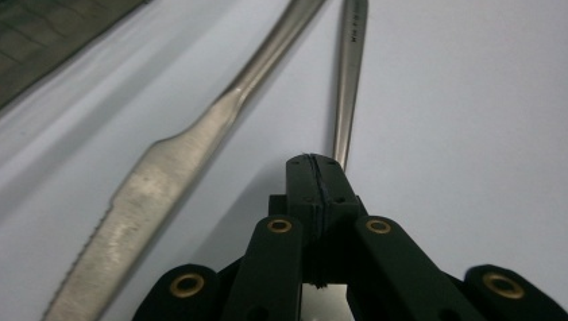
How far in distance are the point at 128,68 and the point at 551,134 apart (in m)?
0.20

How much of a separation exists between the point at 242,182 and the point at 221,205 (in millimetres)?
11

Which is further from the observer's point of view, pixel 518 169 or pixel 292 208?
pixel 518 169

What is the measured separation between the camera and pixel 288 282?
0.05 meters

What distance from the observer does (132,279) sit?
0.09m

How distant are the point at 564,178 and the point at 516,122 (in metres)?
0.03

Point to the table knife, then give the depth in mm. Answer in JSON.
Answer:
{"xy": [167, 174], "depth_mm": 108}

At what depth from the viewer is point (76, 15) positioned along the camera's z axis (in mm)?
113

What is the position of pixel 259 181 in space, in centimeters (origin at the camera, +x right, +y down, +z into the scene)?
(-0.9, 0.8, 11.2)

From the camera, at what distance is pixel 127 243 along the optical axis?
98mm

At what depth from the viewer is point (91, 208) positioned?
0.10 m

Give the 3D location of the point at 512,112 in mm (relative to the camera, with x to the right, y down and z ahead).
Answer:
(110, -23, 140)

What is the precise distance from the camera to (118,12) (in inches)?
5.04

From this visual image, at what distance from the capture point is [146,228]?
10.1 cm

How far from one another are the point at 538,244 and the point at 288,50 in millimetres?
133

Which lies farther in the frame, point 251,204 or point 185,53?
point 185,53

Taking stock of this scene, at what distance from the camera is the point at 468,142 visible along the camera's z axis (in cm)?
13.1

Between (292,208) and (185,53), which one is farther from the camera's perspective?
(185,53)
